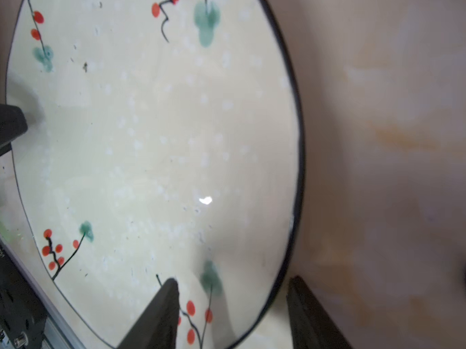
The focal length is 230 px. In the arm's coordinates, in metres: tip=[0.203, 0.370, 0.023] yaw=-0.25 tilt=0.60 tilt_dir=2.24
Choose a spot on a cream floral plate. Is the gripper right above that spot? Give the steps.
Cream floral plate: pixel (160, 149)
Where the gripper would land: (238, 280)
Offset right in the picture: about -0.042 m
Offset up in the picture: about 0.053 m
Picture right, in the arm's axes = (cos(yaw), sin(yaw)) = (cos(-0.25), sin(-0.25)) = (0.969, -0.247)
Picture up, in the arm's axes = (-sin(yaw), cos(yaw)) = (0.247, 0.969)
Move = offset right * picture right + offset up * picture up = -0.042 * (0.969, -0.247) + 0.053 * (0.247, 0.969) = (-0.028, 0.062) m
Target = tip + move = (0.203, 0.370) + (-0.028, 0.062) = (0.175, 0.432) m
Length of the move = sqrt((-0.028)^2 + 0.062^2) = 0.068 m
Lined up (within 0.02 m)? 0.068 >= 0.02, so no
